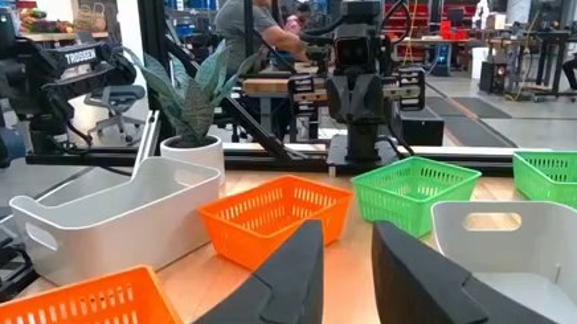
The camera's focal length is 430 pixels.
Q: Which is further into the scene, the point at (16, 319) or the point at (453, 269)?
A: The point at (16, 319) lies farther out.
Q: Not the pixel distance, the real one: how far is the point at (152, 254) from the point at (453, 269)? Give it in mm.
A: That's roughly 432 mm.
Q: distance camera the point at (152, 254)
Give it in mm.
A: The depth is 462 mm.
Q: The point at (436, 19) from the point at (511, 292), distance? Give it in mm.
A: They're about 4034 mm apart.
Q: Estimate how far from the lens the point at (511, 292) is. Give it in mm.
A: Maybe 397 mm.
